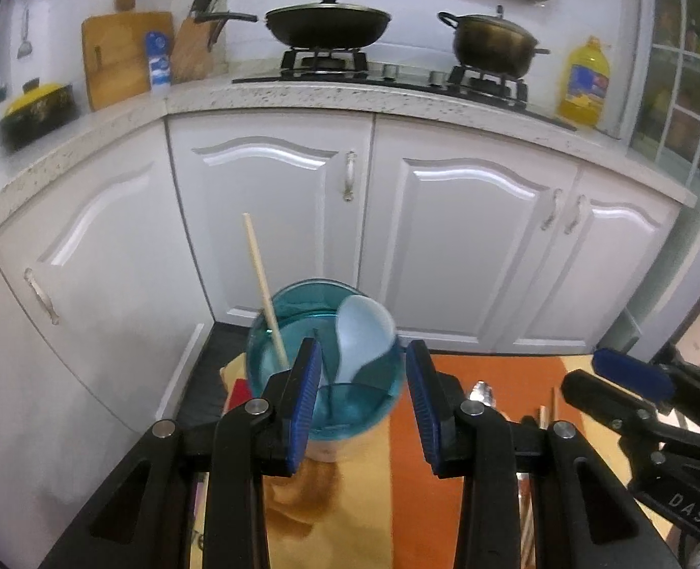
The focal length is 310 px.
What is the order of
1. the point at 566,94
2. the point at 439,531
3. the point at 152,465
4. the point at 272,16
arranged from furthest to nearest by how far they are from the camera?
the point at 566,94, the point at 272,16, the point at 439,531, the point at 152,465

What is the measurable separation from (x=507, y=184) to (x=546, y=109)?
2.202 feet

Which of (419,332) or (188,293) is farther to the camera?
(419,332)

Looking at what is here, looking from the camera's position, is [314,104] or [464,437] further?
[314,104]

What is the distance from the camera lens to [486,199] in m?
0.588

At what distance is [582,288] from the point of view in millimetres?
714

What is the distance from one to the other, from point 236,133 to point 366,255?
0.396 m

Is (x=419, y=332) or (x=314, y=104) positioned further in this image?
(x=419, y=332)

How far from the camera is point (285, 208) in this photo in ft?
2.166

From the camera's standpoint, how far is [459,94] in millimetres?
542

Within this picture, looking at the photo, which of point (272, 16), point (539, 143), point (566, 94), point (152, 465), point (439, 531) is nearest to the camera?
point (152, 465)

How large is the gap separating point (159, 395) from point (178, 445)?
2.519ft

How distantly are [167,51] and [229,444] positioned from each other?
1085mm

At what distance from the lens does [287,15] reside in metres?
0.504

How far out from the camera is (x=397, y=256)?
0.717 metres

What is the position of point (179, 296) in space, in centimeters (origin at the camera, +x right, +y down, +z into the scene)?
(-45.1, 3.5, 74.5)

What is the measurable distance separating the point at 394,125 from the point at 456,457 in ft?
1.843

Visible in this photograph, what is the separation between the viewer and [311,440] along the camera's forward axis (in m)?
0.199

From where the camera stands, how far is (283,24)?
532 millimetres

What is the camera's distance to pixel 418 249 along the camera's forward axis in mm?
696

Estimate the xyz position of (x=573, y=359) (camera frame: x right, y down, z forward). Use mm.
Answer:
(331, 115, 371)

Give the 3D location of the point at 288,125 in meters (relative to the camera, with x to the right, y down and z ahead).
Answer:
(-0.118, -0.300, 0.532)

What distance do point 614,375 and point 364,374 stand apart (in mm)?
190
